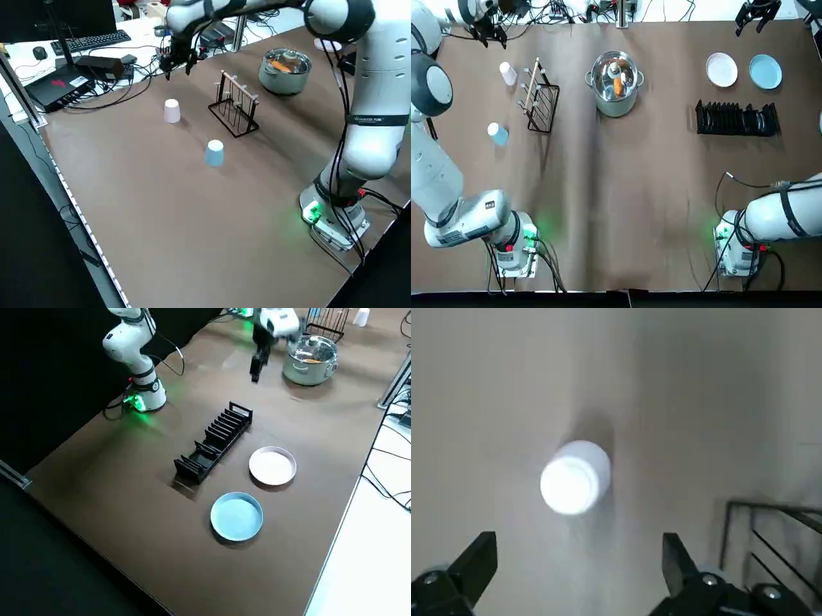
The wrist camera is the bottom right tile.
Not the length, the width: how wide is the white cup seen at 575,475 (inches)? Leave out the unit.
2.3
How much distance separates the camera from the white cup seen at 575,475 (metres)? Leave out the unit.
0.258
